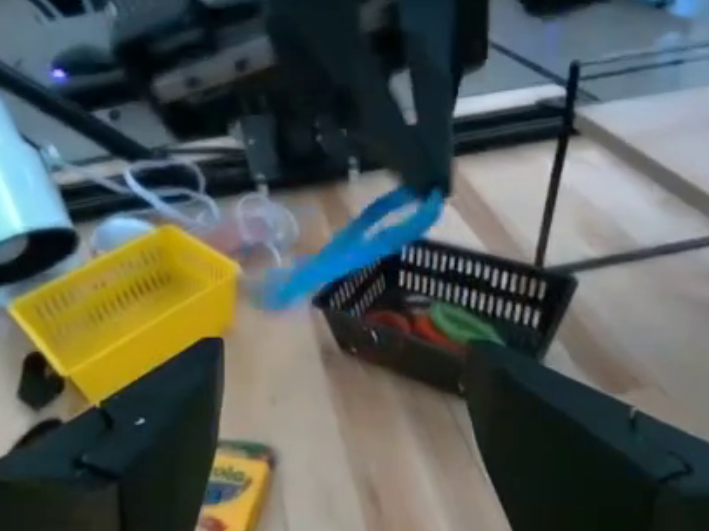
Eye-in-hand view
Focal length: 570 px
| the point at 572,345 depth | 0.443 m |
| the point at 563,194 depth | 0.627 m |
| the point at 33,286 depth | 0.514 m |
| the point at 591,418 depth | 0.075 m |
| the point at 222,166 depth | 0.688 m |
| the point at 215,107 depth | 0.234 m |
